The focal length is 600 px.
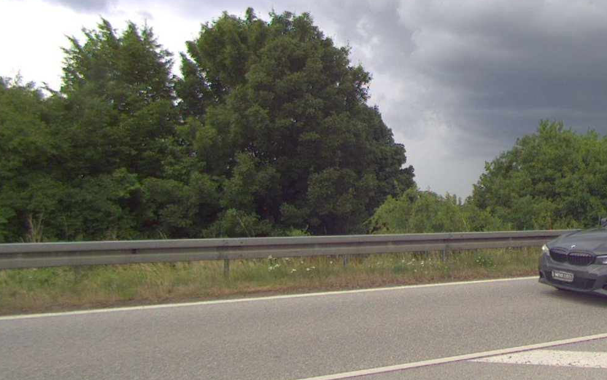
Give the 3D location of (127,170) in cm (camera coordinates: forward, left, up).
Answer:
(1953, 516, 58)

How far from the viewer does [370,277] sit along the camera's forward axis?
954cm

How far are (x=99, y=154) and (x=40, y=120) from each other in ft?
8.53

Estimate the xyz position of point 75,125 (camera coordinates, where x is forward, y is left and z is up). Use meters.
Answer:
(19.50, 6.57, 1.82)

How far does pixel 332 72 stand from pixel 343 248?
40.9ft

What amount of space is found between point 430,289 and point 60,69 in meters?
18.2

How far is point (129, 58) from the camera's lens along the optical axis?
917 inches

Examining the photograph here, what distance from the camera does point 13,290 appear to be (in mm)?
8283

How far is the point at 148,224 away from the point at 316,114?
257 inches

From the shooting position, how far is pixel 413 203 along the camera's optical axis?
1253 cm

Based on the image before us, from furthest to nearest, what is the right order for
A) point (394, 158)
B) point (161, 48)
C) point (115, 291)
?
point (394, 158) → point (161, 48) → point (115, 291)

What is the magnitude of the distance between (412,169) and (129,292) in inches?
1381

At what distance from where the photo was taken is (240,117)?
64.2 feet

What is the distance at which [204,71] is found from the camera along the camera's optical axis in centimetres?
2370

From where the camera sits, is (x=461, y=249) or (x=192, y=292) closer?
(x=192, y=292)

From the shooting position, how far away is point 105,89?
22551mm

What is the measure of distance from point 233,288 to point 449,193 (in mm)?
5977

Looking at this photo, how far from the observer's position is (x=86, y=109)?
64.5 feet

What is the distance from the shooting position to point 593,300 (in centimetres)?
757

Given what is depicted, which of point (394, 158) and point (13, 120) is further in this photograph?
point (394, 158)

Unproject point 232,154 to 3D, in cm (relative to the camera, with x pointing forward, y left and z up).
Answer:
(2014, 218, 110)

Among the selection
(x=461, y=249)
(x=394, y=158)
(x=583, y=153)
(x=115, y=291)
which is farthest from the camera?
(x=394, y=158)

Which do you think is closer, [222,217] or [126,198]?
[222,217]
